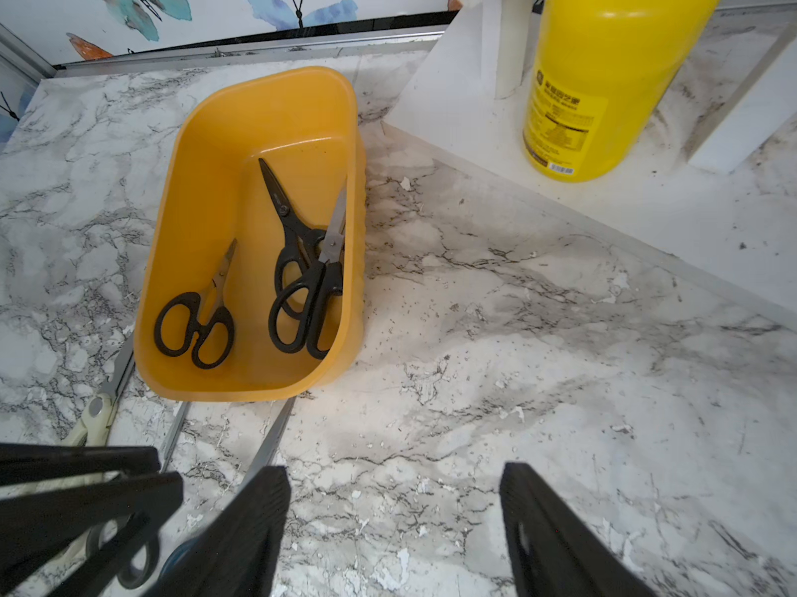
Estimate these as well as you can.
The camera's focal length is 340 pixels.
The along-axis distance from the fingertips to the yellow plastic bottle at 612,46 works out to 12.3 centimeters.
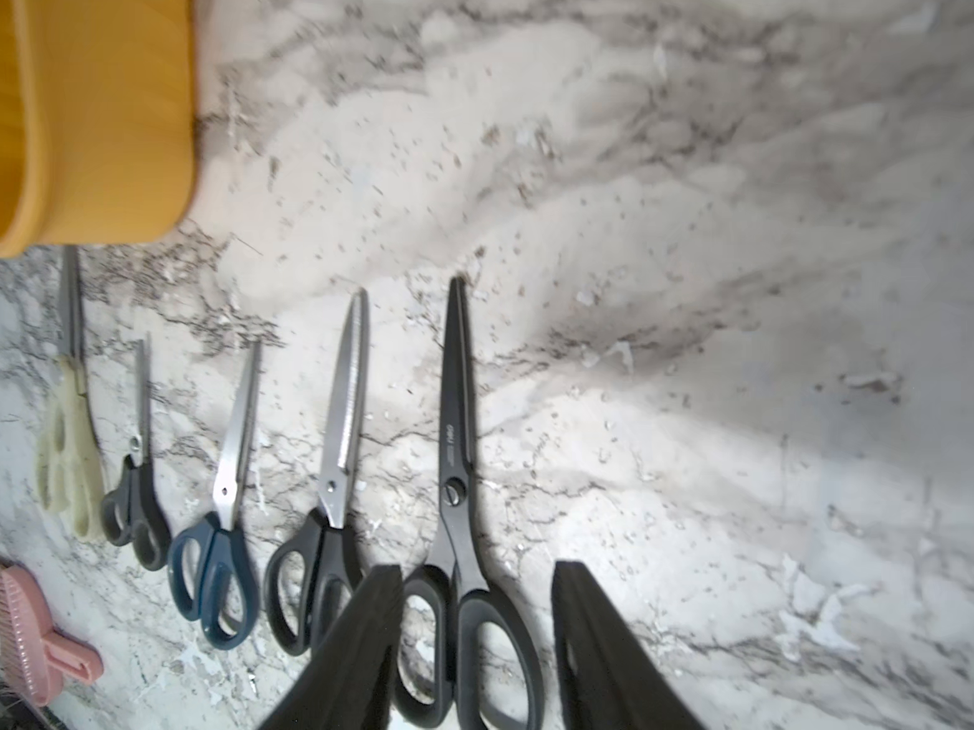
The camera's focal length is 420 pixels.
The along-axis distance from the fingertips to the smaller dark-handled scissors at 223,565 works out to 9.1 centimeters.
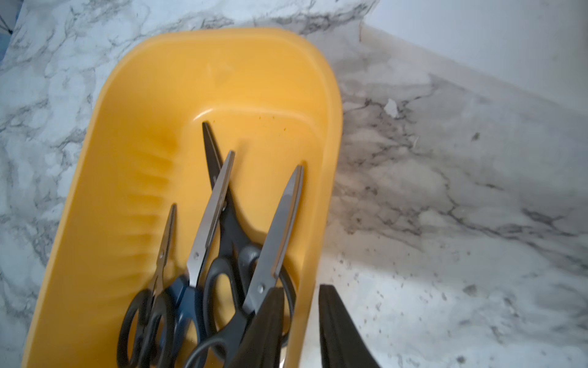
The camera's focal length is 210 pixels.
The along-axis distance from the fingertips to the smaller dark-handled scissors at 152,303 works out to 3.6 centimeters.
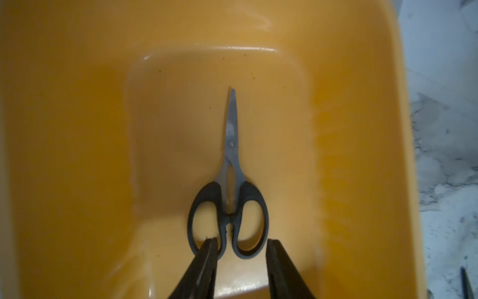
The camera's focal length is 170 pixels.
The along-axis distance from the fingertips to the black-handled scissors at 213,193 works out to 3.6 centimeters.
